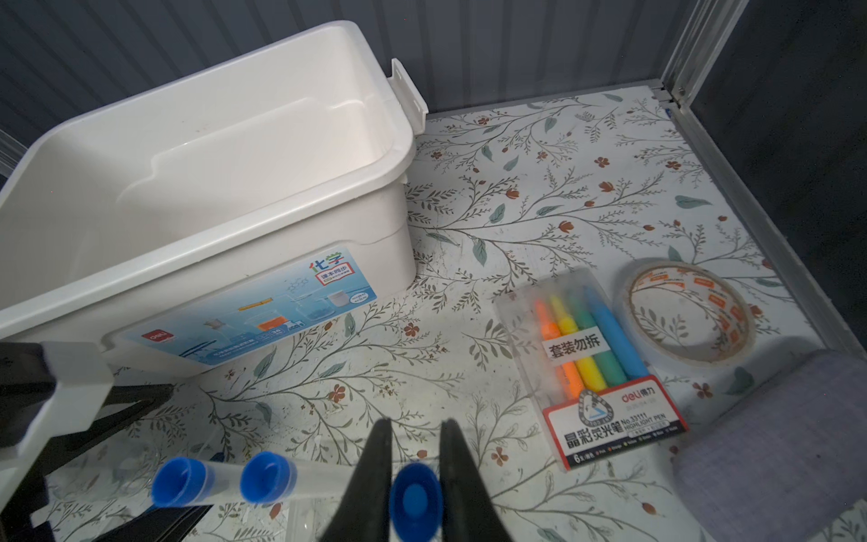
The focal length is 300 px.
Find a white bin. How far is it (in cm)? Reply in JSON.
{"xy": [203, 213], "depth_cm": 39.3}
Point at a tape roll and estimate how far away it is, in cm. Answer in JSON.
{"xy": [684, 317], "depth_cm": 26.9}
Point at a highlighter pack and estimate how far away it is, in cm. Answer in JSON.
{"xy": [606, 407], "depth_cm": 23.0}
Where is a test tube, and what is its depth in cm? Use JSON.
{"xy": [191, 482], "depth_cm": 11.9}
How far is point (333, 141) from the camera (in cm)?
38.6
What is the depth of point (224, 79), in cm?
31.3
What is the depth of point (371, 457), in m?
0.075
